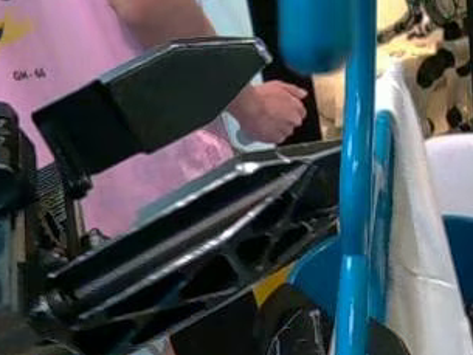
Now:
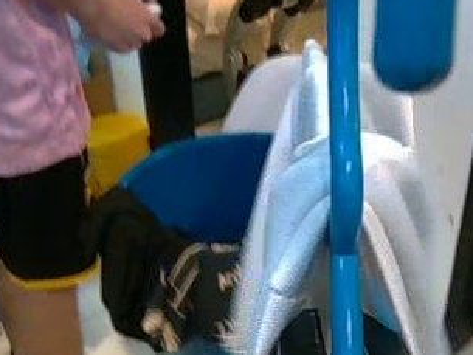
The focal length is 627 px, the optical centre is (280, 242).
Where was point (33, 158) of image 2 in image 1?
hidden
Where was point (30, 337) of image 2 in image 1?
out of view
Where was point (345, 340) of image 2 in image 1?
on the gripper
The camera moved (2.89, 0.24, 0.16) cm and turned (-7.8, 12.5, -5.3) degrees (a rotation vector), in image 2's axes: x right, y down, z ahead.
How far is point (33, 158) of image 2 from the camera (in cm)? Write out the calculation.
Same point in image 1: hidden, so can't triangulate
Depth ≈ 72.1 cm
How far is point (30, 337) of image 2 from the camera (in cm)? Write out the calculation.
Same point in image 1: out of view, so can't triangulate
Depth ≈ 86.4 cm
